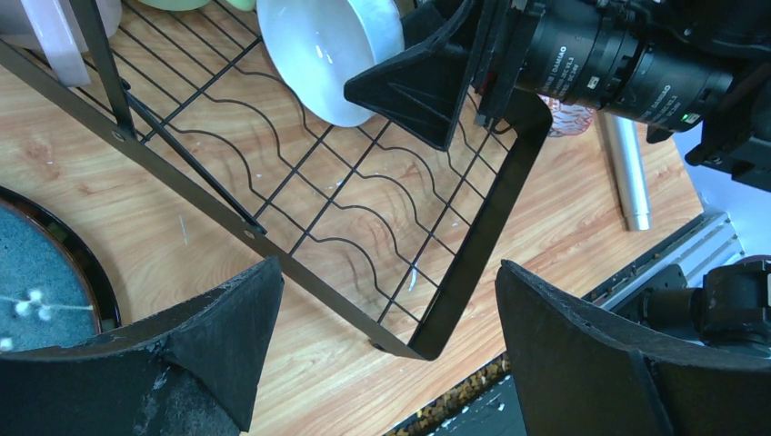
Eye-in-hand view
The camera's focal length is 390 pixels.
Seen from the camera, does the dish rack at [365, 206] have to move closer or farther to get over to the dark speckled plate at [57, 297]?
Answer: closer
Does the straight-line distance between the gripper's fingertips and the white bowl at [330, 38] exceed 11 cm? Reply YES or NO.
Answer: YES.
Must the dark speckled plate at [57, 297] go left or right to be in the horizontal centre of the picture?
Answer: right
